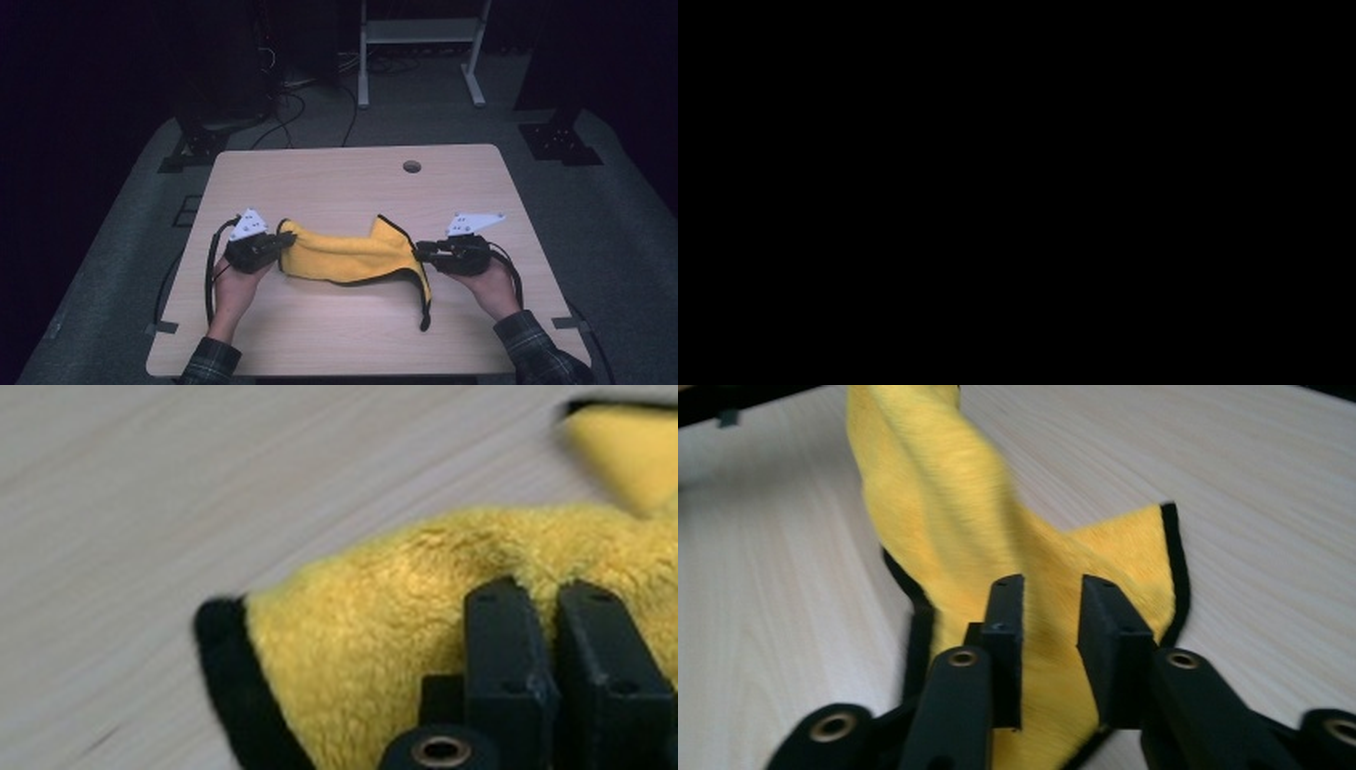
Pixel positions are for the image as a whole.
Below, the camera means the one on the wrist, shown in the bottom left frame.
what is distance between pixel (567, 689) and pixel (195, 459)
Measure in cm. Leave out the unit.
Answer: 27.3
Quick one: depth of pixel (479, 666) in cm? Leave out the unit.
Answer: 8.3
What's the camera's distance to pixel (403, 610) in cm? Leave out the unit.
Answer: 12.0
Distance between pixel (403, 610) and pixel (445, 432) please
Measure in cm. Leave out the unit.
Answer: 22.3
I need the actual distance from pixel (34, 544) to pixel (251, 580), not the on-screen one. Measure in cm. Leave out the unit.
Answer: 9.3
